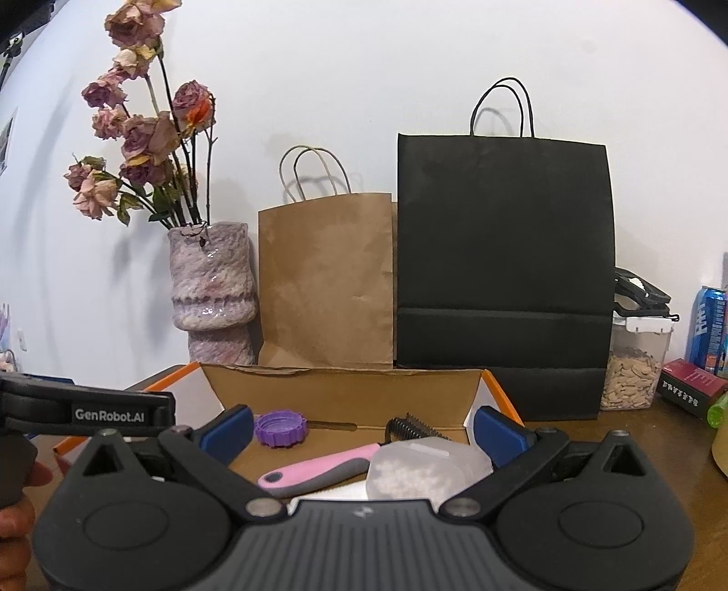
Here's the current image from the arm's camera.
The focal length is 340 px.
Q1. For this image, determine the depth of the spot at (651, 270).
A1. 38.0 centimeters from the camera.

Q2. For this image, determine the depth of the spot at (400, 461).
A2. 20.4 centimeters from the camera.

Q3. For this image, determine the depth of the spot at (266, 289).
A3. 48.1 centimeters from the camera.

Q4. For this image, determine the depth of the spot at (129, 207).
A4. 39.3 centimeters from the camera.

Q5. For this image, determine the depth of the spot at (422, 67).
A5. 39.4 centimeters from the camera.

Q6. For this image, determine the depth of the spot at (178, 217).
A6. 42.8 centimeters from the camera.

